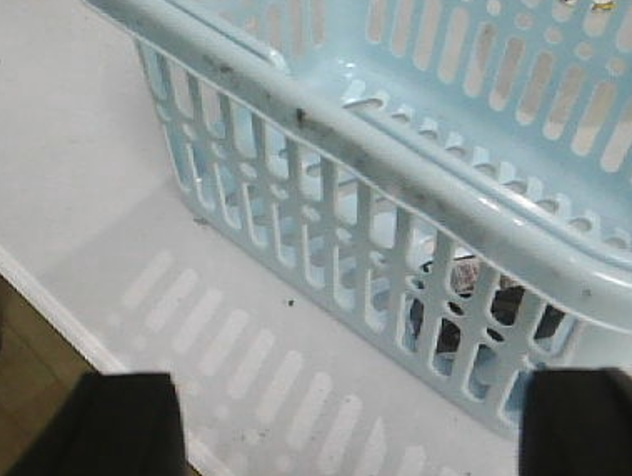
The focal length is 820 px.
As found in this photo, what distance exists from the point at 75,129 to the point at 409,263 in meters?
0.274

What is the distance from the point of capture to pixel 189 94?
0.364 metres

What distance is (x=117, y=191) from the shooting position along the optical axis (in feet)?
1.603

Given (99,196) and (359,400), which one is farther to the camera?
(99,196)

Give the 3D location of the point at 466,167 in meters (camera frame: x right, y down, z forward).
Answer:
(0.047, -0.022, 0.256)

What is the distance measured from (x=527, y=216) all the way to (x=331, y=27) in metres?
0.307

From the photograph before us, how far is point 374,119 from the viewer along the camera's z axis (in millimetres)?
268

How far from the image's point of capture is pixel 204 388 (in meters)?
0.415

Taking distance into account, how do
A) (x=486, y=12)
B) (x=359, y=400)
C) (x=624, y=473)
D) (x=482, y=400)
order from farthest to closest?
(x=486, y=12), (x=359, y=400), (x=482, y=400), (x=624, y=473)

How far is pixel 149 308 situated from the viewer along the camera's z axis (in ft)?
1.449

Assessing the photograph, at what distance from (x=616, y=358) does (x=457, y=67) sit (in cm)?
24.4

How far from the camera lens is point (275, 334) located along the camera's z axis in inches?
17.06

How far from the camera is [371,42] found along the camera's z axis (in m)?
0.530

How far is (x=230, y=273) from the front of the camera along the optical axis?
0.455 metres

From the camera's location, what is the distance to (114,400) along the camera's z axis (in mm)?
105

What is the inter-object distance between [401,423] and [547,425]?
1.027 feet

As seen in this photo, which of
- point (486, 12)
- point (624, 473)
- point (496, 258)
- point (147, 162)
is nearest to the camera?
point (624, 473)

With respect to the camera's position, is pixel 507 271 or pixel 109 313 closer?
pixel 507 271

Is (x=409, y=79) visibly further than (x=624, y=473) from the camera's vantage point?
Yes

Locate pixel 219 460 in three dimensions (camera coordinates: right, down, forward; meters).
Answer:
(-0.046, 0.104, 0.394)

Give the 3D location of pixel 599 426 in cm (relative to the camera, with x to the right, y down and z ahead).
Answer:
(3.3, 2.2, 9.7)

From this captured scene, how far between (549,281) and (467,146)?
10.81 inches

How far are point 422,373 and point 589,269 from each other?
0.596 feet
